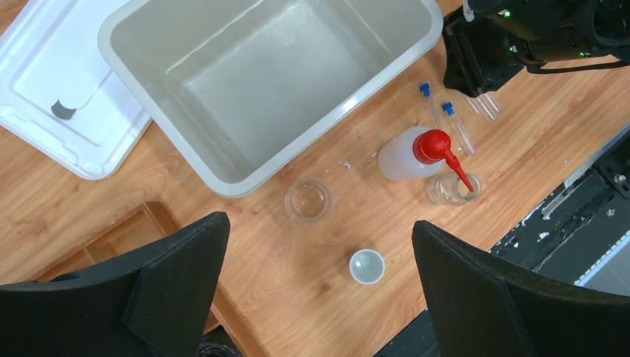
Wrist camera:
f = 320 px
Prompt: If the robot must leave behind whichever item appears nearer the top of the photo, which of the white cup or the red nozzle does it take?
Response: The white cup

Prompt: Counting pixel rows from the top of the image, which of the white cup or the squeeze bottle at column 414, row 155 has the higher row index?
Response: The white cup

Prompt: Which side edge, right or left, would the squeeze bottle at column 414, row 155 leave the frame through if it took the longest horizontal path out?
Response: Left

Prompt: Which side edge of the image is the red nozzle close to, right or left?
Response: Right

